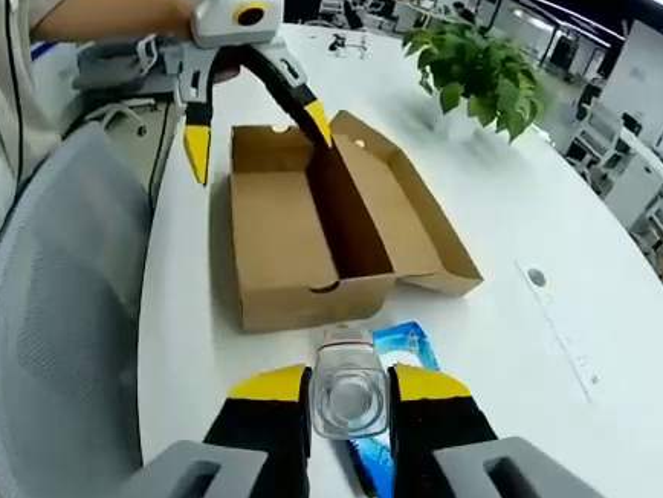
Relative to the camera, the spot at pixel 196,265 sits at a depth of 39 centimeters.
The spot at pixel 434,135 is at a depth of 75 centimeters.
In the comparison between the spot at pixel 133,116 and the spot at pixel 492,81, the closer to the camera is the spot at pixel 492,81.
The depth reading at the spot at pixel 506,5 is 402 centimeters.
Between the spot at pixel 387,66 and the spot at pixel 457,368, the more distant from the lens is the spot at pixel 387,66.
